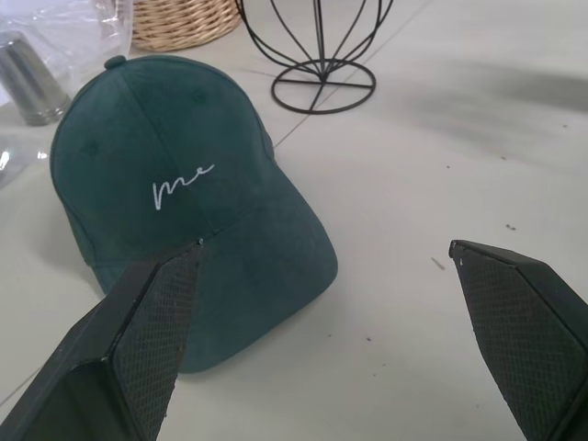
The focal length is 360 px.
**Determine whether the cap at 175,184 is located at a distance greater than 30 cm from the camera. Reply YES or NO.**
NO

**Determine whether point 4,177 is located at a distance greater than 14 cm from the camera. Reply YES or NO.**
YES

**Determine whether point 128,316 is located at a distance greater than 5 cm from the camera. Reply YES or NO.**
YES

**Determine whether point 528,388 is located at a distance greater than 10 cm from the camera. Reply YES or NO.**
NO

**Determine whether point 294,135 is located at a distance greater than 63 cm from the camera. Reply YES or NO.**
NO

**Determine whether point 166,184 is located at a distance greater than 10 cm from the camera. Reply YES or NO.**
YES

